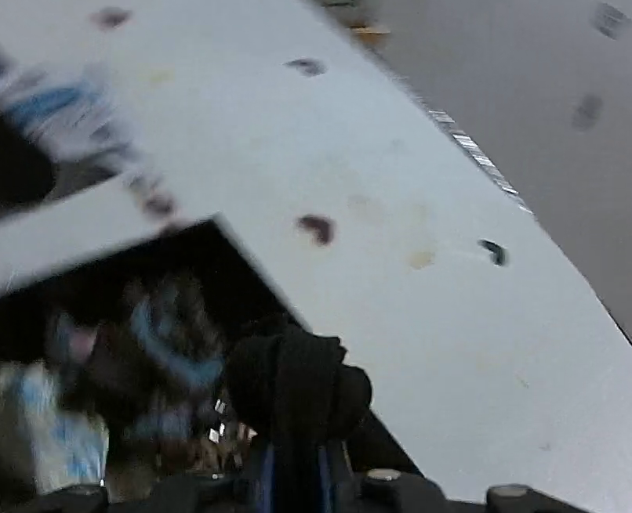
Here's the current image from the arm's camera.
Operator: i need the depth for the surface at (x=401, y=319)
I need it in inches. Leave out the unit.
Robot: 15.6
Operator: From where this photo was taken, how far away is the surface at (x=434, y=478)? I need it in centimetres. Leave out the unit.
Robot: 32.4
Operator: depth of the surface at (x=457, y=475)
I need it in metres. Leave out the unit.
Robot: 0.332
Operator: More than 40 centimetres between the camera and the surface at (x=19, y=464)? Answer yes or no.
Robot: No.
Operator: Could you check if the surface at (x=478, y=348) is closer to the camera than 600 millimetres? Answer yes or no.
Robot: Yes.
